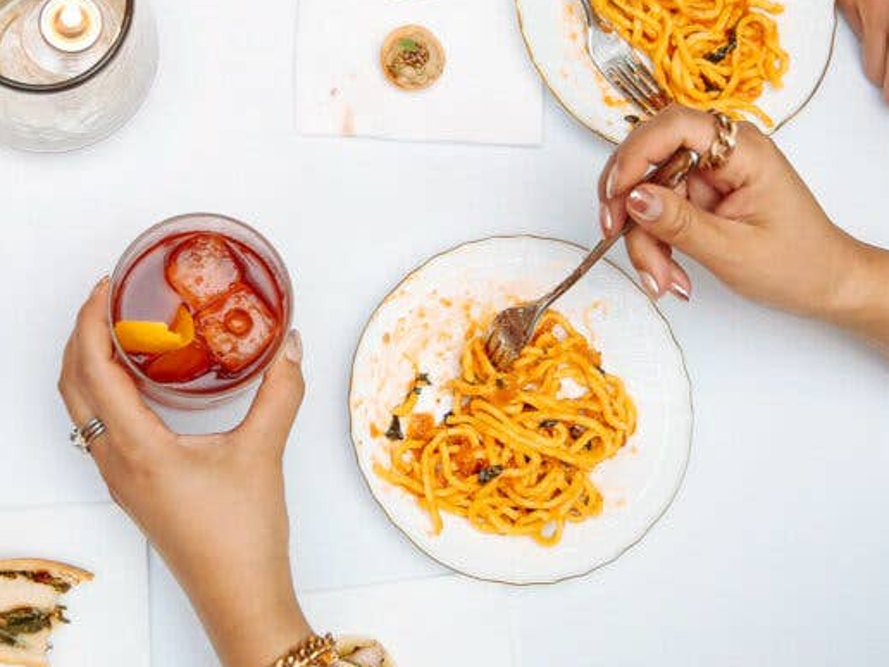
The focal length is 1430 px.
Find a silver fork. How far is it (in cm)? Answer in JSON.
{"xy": [528, 314], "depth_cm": 64.0}
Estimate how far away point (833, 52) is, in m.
0.69
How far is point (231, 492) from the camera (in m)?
0.59
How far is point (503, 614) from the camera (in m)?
0.64
